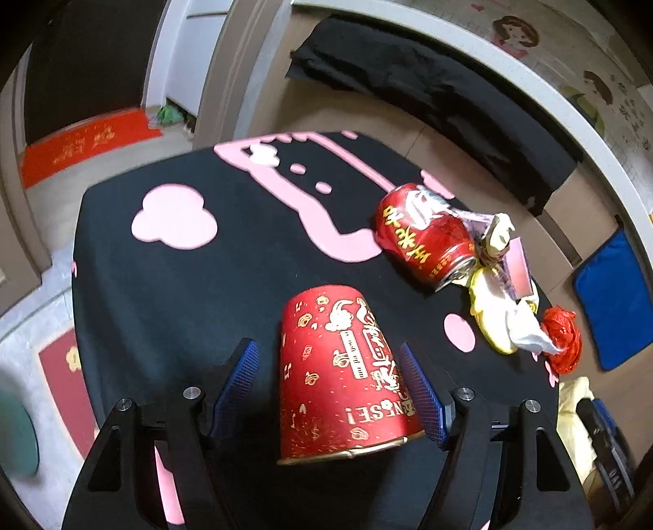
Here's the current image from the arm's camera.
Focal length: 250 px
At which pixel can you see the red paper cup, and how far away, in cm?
(345, 374), 9.1 centimeters

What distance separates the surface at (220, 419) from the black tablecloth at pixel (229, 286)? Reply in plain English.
The distance from the surface at (220, 419) to the black tablecloth at pixel (229, 286) is 10.8 centimeters.

